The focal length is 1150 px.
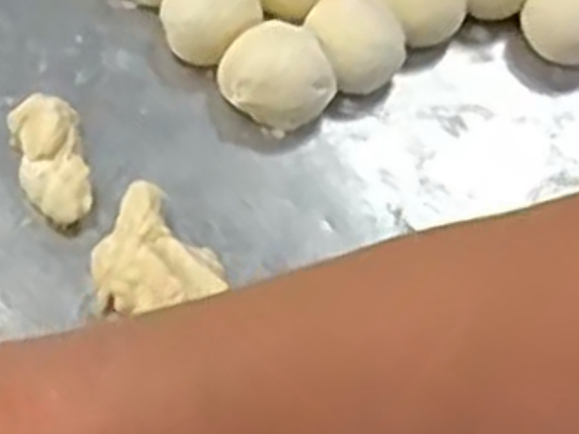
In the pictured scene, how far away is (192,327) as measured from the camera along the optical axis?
0.292m

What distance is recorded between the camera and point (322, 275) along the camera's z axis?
309mm

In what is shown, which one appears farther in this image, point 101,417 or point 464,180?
point 464,180

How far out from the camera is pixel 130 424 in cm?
27.2

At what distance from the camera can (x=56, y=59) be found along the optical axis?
52.5 centimetres

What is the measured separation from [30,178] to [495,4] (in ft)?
0.791

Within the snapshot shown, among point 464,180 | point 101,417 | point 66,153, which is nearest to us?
point 101,417

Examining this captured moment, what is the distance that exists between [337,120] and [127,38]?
0.349ft

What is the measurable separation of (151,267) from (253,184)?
0.077 metres

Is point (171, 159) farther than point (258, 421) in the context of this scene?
Yes

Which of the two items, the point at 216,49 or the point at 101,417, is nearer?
the point at 101,417

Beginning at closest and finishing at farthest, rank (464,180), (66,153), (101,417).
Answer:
(101,417)
(66,153)
(464,180)

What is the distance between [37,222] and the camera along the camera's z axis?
1.589 feet

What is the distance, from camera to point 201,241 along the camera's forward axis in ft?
1.623

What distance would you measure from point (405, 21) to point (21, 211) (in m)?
0.202

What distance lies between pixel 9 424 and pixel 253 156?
272 millimetres

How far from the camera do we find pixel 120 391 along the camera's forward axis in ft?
0.899

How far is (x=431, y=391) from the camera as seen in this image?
0.294m

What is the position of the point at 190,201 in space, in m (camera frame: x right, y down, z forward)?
(-0.043, -0.007, 0.503)

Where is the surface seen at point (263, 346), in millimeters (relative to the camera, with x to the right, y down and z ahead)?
(-7, 32, 286)

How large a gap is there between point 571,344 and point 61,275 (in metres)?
0.243

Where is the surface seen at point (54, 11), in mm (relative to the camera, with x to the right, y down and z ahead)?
(-112, -99, 538)

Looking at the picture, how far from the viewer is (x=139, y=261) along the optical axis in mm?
458
